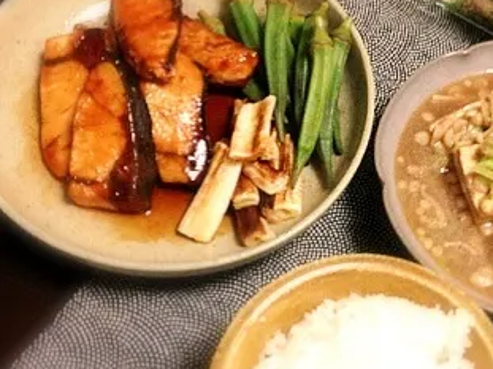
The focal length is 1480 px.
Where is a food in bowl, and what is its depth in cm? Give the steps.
Location: (195, 108)
Opposite edges: (40, 111), (338, 102)
Apparent size = √((338 − 40)² + (111 − 102)²) = 298 px
Physical size ≈ 13.6 cm
Distance from the camera = focal length × physical size ÷ apparent size = 1480 × 13.6 ÷ 298 = 67.5 cm
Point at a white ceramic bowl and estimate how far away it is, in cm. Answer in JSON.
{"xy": [417, 251], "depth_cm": 64.6}
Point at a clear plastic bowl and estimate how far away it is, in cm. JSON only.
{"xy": [490, 5], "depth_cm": 75.0}
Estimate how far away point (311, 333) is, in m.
0.618
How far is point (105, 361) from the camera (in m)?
0.630
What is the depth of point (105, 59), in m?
0.683
